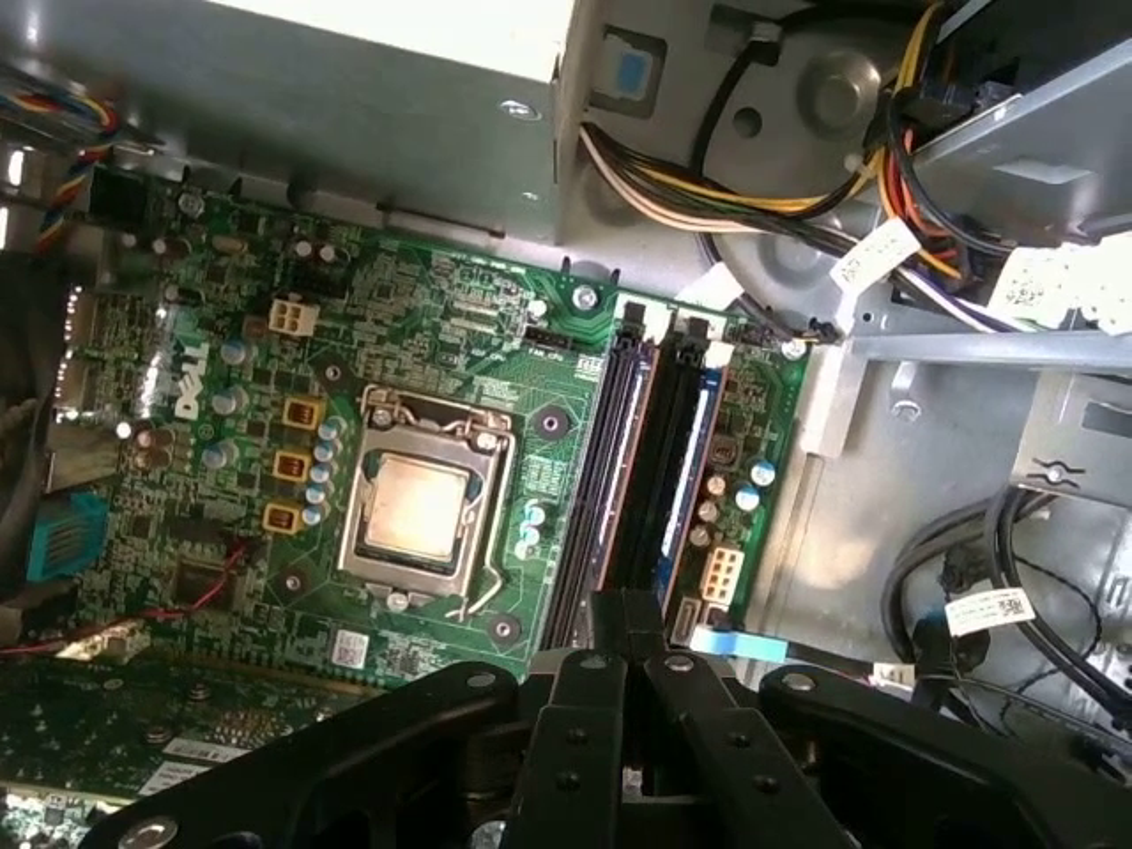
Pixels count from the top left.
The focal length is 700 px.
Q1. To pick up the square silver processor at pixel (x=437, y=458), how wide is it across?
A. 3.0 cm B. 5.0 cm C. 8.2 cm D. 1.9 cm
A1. B

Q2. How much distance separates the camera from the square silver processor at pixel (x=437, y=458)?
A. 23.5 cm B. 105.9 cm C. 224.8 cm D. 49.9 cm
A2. A

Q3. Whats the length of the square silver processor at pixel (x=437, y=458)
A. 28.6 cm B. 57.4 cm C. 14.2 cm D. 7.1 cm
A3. D

